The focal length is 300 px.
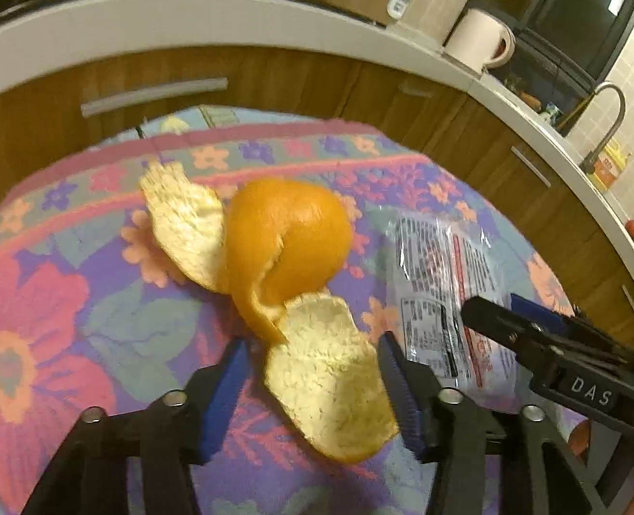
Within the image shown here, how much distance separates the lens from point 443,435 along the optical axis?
0.204ft

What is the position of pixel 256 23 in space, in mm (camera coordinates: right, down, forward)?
(-55, -218, 205)

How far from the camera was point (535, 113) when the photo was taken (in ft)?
2.926

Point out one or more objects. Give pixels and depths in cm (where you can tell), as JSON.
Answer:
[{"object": "faucet", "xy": [621, 108]}, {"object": "flowered tablecloth", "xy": [28, 334]}, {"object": "white kettle", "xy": [479, 39], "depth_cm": 63.4}, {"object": "wrapper", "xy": [446, 286]}, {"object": "curled orange peel", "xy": [287, 238], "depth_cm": 11.4}]

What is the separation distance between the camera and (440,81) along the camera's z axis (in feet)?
1.708

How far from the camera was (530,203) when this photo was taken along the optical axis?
63.0 cm

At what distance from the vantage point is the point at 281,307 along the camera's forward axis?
0.379 ft

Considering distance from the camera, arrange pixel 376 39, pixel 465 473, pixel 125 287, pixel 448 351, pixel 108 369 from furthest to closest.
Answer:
pixel 376 39 → pixel 448 351 → pixel 125 287 → pixel 108 369 → pixel 465 473

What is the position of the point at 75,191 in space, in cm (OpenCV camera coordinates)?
(-15.7, -4.5, 14.1)

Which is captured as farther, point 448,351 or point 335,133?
point 335,133

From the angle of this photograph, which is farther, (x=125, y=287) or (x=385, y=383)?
(x=125, y=287)

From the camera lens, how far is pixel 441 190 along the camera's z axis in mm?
276

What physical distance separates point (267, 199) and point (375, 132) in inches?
9.17

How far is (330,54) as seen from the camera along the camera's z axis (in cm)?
30.8

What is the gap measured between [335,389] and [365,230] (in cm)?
11.5

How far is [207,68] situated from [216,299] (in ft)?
0.735

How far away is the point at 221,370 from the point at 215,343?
0.124 ft

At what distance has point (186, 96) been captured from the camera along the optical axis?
0.760 feet
